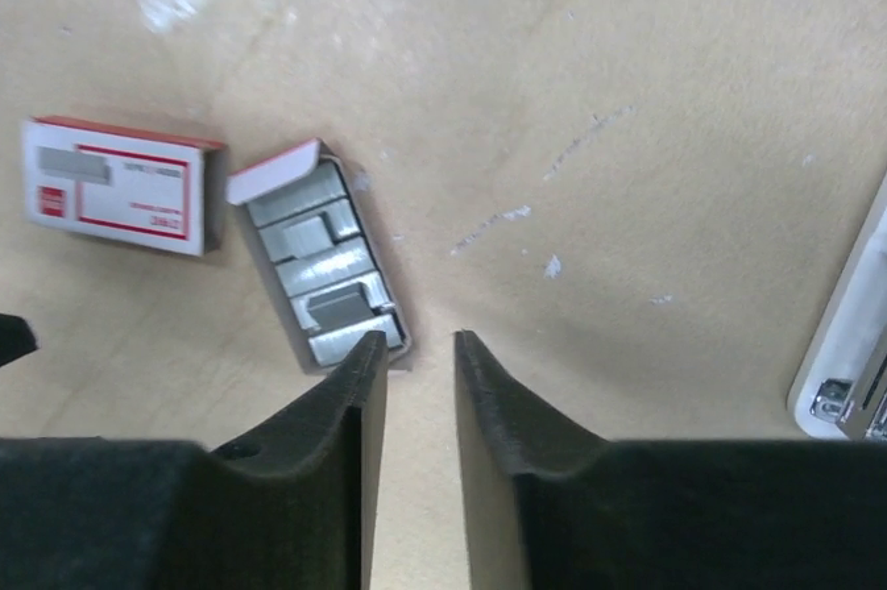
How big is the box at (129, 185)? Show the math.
Physical span: about 7.1 cm
Edge pixels: (24, 169), (219, 200)
Span in the image = sqrt((219 - 24)^2 + (200 - 169)^2) = 197 px
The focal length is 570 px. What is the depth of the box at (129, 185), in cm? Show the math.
Depth = focal length * physical span / span in the image = 570 * 7.1 / 197 = 20.5 cm
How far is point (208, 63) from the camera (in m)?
0.194
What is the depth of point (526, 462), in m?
0.066
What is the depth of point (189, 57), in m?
0.195
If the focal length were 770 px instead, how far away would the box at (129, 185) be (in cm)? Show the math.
Depth = focal length * physical span / span in the image = 770 * 7.1 / 197 = 27.8 cm
